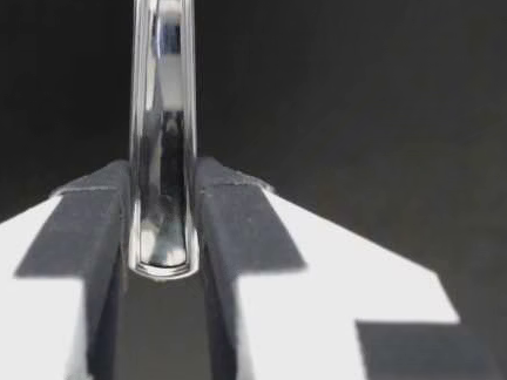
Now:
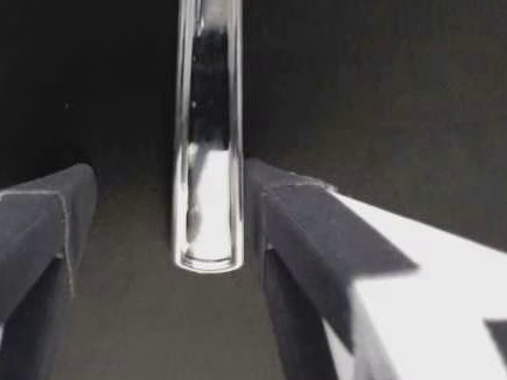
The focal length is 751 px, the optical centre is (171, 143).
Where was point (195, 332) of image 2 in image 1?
[153, 337]
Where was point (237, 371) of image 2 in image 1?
[193, 369]
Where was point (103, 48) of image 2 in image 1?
[53, 107]
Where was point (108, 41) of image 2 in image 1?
[57, 101]
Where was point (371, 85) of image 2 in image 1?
[269, 117]
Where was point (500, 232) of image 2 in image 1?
[397, 230]
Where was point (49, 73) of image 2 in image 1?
[13, 129]
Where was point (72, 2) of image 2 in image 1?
[26, 73]
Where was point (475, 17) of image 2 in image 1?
[344, 57]
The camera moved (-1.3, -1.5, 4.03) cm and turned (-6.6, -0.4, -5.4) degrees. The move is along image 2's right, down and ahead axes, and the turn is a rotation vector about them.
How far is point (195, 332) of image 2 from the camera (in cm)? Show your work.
Same point in image 1: (153, 337)
Lens distortion: small
Corrected for the turn = (153, 337) rotated by (6.6, 0.4, 5.4) degrees = (145, 245)
Disparity in y = 245 - 332 = -87 px
Pixels from centre = 245 - 143 = 102 px
Depth = (focal length · move down - pixels from centre · move ahead) / disparity = (751 · (-1.5) - 102 · 4.03) / (-87) = (-1126.5 - 411.06) / (-87) = -1537.56 / (-87) = 17.7 cm
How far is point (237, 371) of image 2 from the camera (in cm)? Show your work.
Same point in image 1: (193, 369)
Lens distortion: small
Corrected for the turn = (193, 369) rotated by (6.6, 0.4, 5.4) degrees = (181, 279)
Disparity in y = 279 - 371 = -92 px
Pixels from centre = 279 - 143 = 136 px
Depth = (focal length · move down - pixels from centre · move ahead) / disparity = (751 · (-1.5) - 136 · 4.03) / (-92) = (-1126.5 - 548.08) / (-92) = -1674.58 / (-92) = 18.2 cm
